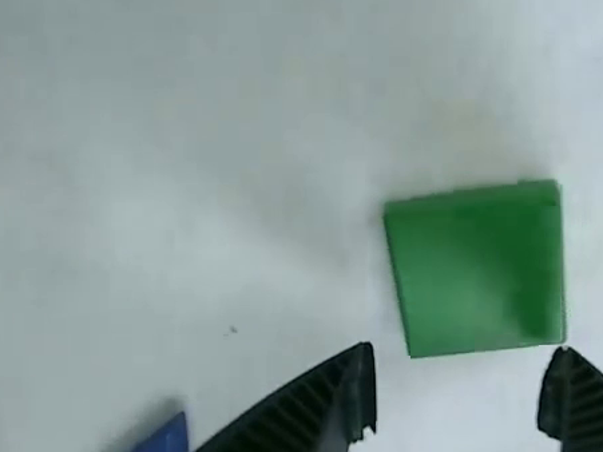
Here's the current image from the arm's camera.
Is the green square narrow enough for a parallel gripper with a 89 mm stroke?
yes
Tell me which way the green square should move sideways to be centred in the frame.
left
